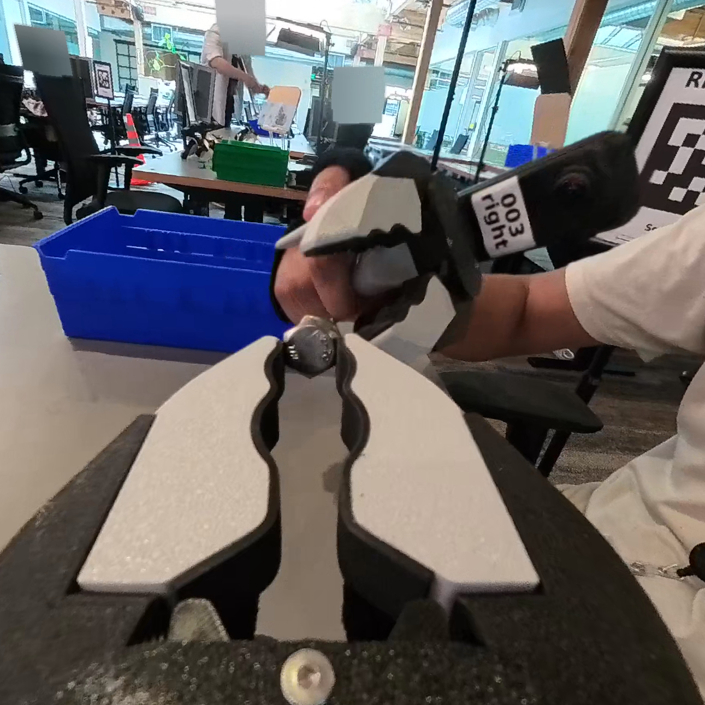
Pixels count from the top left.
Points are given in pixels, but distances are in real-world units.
### dist the spot at pixel (16, 304) to the spot at pixel (597, 437)?
1962 millimeters

### Say the depth of the spot at pixel (433, 511).
74 millimeters

### Tell me the distance from the viewpoint to the spot at pixel (445, 590).
62 millimeters

### Could you tell me how far apart the spot at pixel (304, 65) and the spot at pixel (433, 511) really are?
5733 millimeters

